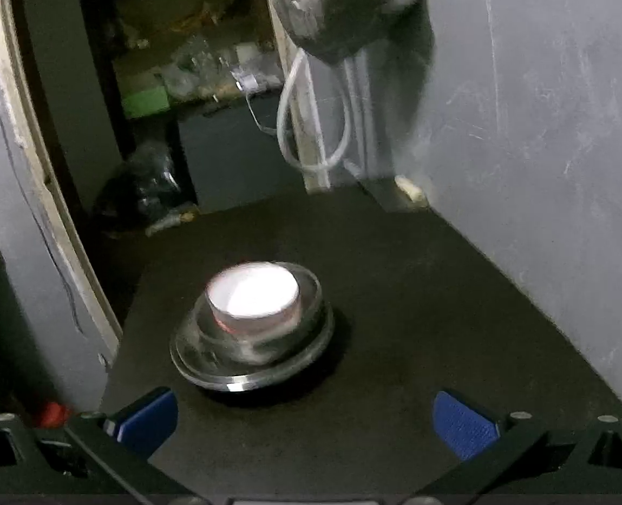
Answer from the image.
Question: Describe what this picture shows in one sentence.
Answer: A gripper with blue pads faces a dark tabletop holding a small stack of round dishes, with grey walls and a cluttered shelf area behind.

Question: If you stretched a string from the white bowl seen at (253, 292) straight to the surface at (139, 358), how long would it be? Roughly is fine. Write numbers in words.
Answer: One hundred seventy-three millimetres.

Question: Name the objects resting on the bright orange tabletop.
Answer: The tabletop is black, not orange; stacked dishes rest on it.

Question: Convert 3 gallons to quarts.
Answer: 3 gallons is 12 quarts.

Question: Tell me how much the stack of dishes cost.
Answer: Can't tell from the photo.

